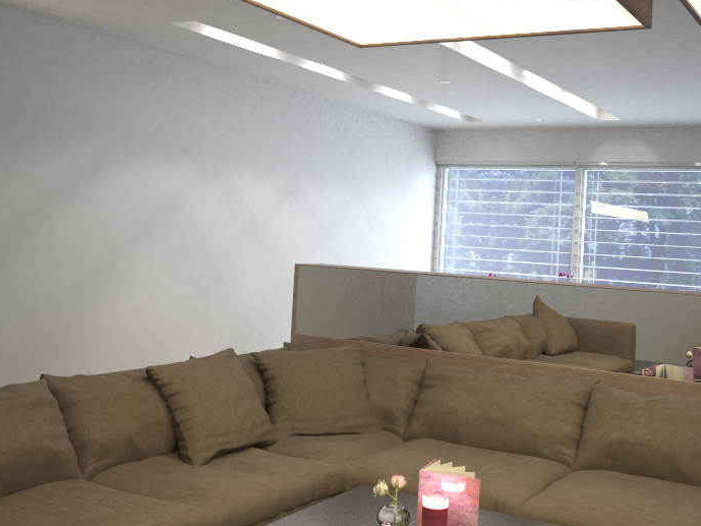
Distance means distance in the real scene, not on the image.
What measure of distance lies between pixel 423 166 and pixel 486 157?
0.76 meters

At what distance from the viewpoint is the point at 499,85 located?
7616 millimetres

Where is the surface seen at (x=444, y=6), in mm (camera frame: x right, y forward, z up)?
(300, 2833, 822)

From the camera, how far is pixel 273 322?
27.6 ft

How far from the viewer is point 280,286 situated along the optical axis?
8.46 meters

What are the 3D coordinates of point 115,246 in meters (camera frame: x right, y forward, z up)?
(-1.73, 6.69, 0.12)

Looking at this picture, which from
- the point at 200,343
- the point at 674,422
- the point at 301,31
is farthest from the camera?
the point at 200,343

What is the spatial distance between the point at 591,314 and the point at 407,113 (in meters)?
6.45

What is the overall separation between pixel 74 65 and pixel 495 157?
5.68m

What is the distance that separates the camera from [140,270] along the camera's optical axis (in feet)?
22.7

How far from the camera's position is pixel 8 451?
2.50 m

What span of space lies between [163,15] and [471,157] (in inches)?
223

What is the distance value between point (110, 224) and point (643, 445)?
4620 millimetres

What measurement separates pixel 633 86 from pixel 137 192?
407cm

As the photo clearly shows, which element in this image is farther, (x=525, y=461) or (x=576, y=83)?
(x=576, y=83)

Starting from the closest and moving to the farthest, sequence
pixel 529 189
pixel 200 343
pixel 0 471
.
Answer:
pixel 0 471 < pixel 200 343 < pixel 529 189

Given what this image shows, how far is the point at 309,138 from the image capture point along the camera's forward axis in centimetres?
871

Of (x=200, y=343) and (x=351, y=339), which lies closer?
(x=351, y=339)

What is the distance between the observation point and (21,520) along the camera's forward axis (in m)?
2.34

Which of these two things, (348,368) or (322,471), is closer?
(322,471)

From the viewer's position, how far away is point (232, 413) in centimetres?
312

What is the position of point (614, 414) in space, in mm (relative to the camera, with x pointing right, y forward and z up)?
(915, 3128, -525)

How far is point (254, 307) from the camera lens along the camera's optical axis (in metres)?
8.16
